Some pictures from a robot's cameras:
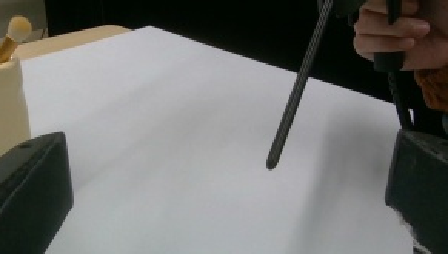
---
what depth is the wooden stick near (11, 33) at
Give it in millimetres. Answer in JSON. {"estimate_mm": 185}
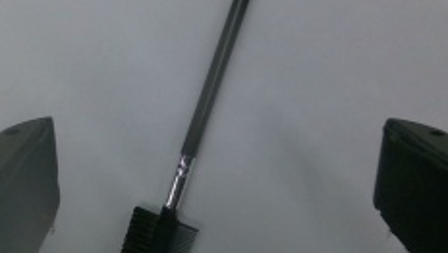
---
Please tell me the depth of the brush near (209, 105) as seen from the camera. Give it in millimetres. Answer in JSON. {"estimate_mm": 151}
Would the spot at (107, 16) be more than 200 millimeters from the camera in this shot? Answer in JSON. {"estimate": false}
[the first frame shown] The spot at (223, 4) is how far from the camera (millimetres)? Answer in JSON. {"estimate_mm": 1117}
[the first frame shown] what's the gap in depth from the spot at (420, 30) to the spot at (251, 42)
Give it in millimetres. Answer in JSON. {"estimate_mm": 862}
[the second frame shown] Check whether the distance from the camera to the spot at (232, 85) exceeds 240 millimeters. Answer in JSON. {"estimate": false}
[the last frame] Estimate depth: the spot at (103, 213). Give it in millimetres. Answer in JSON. {"estimate_mm": 157}
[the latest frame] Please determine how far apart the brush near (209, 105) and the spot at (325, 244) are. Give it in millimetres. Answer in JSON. {"estimate_mm": 65}
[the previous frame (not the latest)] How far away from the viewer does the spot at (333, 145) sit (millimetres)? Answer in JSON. {"estimate_mm": 400}
